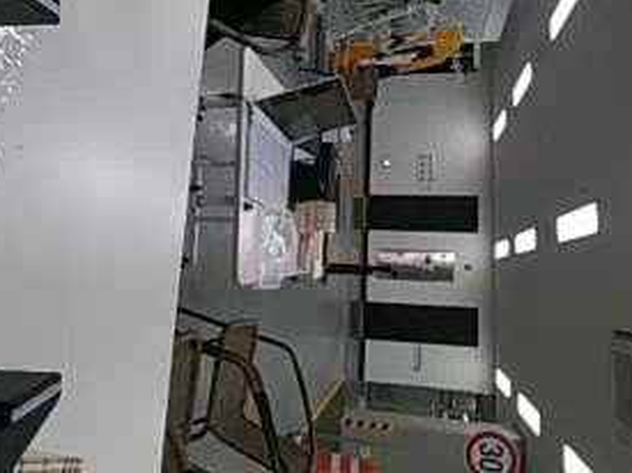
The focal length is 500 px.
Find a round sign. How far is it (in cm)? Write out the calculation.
Position in the image: (492, 451)
Opposite edges: (465, 451), (518, 451)
Apparent size = 518 − 465 = 53 px
Physical size ≈ 44.0 cm
Depth = focal length × physical size / apparent size = 500 × 44.0 / 53 = 415.1 cm
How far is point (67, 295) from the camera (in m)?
0.453
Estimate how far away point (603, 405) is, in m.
4.231
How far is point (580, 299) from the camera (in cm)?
487.6
